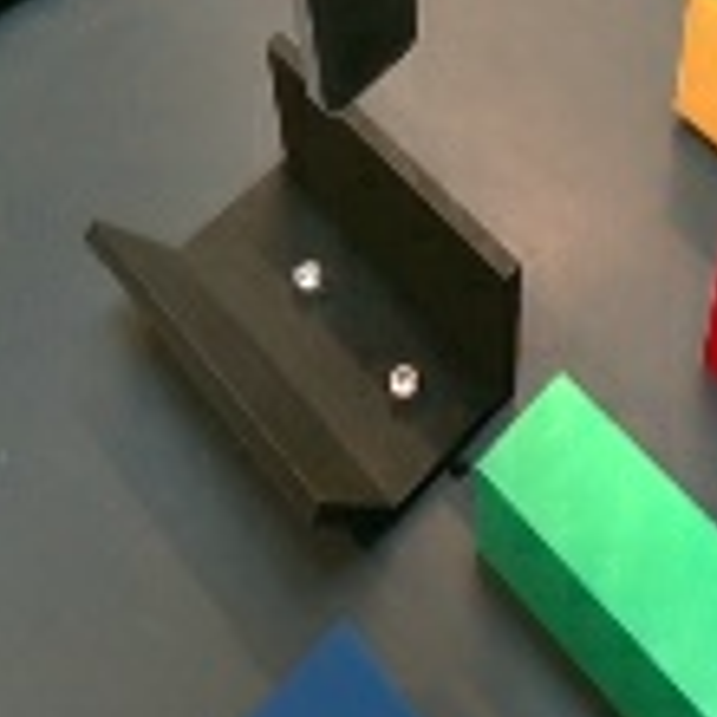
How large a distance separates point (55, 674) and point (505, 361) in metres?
0.16

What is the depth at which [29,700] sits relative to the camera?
0.31 metres

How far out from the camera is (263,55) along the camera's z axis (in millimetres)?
446

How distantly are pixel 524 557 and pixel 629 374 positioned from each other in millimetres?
81

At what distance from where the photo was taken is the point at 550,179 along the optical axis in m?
0.40

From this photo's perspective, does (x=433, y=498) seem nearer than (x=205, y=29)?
Yes

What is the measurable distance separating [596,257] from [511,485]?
0.11 m

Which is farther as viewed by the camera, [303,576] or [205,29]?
[205,29]

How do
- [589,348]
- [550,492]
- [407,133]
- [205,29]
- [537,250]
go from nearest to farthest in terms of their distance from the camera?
[550,492] < [589,348] < [537,250] < [407,133] < [205,29]

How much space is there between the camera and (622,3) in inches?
17.46

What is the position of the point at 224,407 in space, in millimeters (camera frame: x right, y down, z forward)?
(-39, 12, 315)

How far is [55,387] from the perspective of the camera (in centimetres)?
37.1

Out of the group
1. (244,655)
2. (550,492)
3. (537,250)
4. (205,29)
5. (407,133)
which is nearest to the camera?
(550,492)

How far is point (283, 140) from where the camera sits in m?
0.40

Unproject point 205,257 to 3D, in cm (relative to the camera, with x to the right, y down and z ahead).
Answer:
(-5.4, -2.7, 38.4)

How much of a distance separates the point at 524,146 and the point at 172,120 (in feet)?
0.47

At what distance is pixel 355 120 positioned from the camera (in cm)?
35.0

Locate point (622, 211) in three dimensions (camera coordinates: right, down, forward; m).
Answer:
(0.102, -0.042, 0.385)

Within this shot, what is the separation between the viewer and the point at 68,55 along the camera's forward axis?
1.497 feet

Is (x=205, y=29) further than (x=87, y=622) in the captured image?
Yes

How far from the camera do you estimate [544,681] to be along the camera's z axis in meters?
0.30

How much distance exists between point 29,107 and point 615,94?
0.791ft

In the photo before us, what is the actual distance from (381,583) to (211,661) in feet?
0.18
